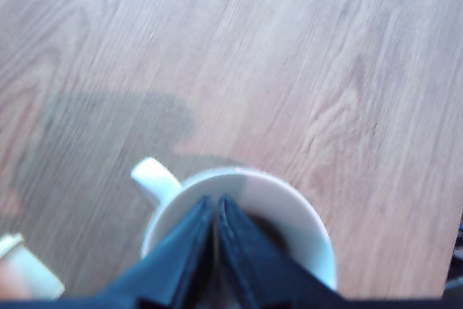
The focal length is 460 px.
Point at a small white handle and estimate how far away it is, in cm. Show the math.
Location: (159, 185)
Edges: (142, 190), (168, 170)
Size in the image = √((168 - 142)² + (190 - 170)²) = 33 px
Physical size ≈ 1.5 cm
Distance = focal length × physical size / size in the image = 460 × 1.5 / 33 = 20.9 cm
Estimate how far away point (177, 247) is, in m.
0.099
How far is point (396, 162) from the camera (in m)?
0.293
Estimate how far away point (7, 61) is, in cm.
31.7
